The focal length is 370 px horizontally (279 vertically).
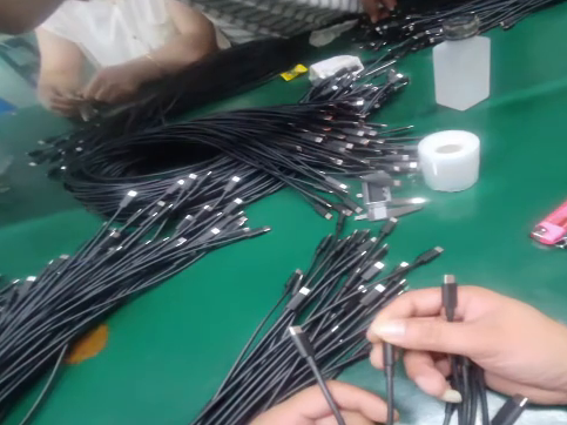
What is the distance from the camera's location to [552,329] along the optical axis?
6.97 inches

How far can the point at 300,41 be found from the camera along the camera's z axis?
0.882 m

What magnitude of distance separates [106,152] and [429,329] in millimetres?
581

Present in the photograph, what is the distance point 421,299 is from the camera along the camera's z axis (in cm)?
23.0

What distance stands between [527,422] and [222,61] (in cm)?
95.5

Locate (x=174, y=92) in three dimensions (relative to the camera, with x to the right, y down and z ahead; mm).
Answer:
(-194, -299, 815)

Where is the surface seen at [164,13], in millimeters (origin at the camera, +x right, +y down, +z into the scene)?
(-248, -589, 991)

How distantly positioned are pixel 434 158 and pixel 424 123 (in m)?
0.157

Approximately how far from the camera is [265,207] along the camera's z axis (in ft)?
1.541

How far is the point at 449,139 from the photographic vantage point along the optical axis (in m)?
0.361

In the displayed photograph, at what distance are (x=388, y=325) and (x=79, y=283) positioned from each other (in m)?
0.351

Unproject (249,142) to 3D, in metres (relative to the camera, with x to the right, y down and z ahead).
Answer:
(-0.036, -0.117, 0.515)

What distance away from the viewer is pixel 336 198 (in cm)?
43.1

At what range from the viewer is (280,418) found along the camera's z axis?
20.3cm

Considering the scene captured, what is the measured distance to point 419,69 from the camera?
2.097ft

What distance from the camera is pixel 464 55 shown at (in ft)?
1.438
